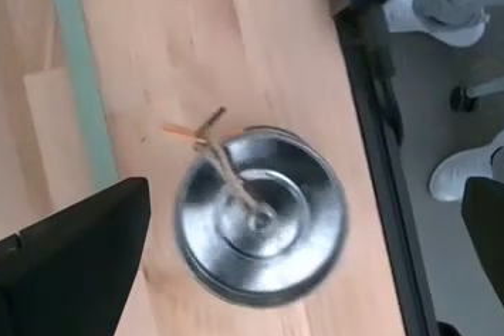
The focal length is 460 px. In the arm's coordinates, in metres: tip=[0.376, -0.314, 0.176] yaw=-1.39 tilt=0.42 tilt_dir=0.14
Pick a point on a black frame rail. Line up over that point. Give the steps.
Black frame rail: at (372, 104)
Spot straight below the gripper: (290, 180)
Error right in the image ≈ 0.055 m
Error up in the image ≈ 0.042 m
Image right, in the arm's axes = (cos(yaw), sin(yaw)) = (cos(-1.39), sin(-1.39)) = (0.180, -0.984)
Image up, in the arm's axes = (-sin(yaw), cos(yaw)) = (0.984, 0.180)
Move = error right × image right + error up × image up = 0.055 × (0.180, -0.984) + 0.042 × (0.984, 0.180) = (0.051, -0.047) m
Target = tip + move = (0.376, -0.314) + (0.051, -0.047) = (0.427, -0.361) m
Distance to move = √(0.051² + (-0.047)²) = 0.069 m
Lined up to begin with (within 0.02 m)? 0.069 ≥ 0.02, so no
